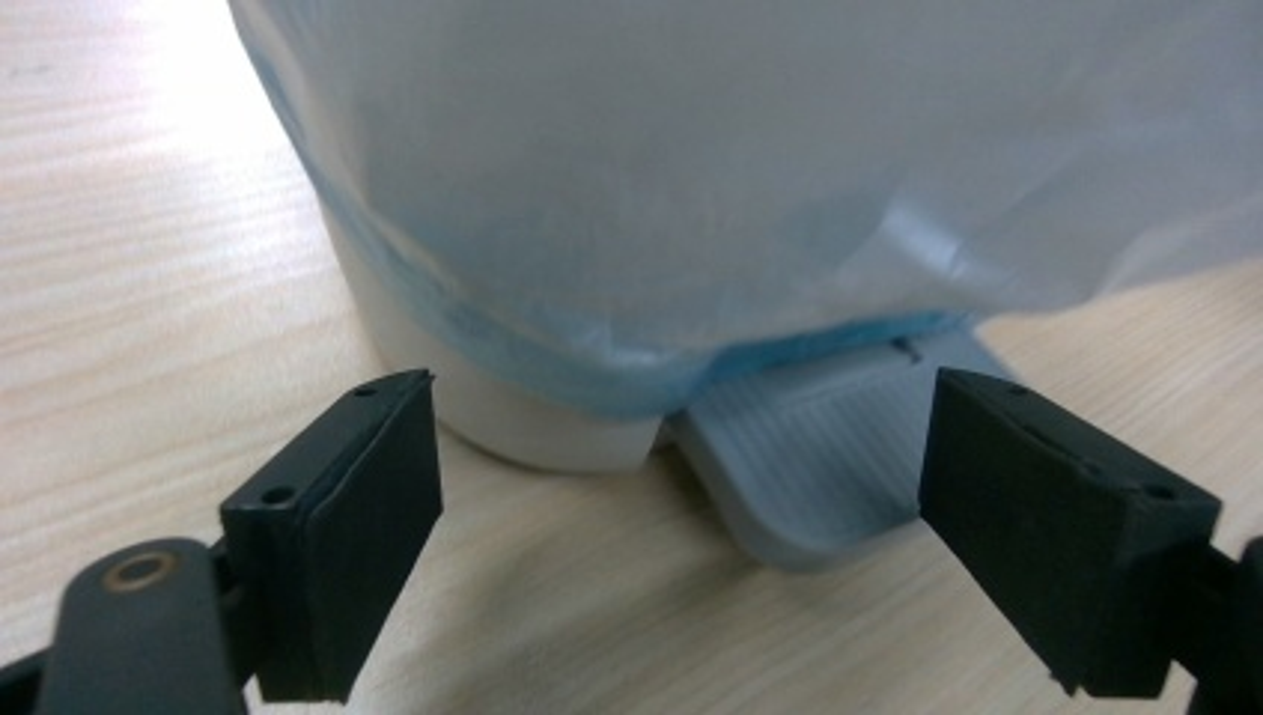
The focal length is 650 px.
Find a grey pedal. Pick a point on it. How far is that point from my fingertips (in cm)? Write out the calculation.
Where the fingertips would meet: pixel (686, 400), depth: about 11.4 cm
Grey pedal: pixel (799, 439), depth: about 10.4 cm
Ahead = object depth - fingertip depth = 10.4 - 11.4 = -1.0 cm
Right of the fingertips: about 1.7 cm
Down from the fingertips: about 0.6 cm
Total distance = sqrt(ahead^2 + right^2 + down^2) = sqrt((-1.0)^2 + 1.7^2 + 0.6^2) = 2.1 cm
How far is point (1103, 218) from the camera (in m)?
0.07
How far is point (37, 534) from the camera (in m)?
0.12
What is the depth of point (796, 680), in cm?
11.8
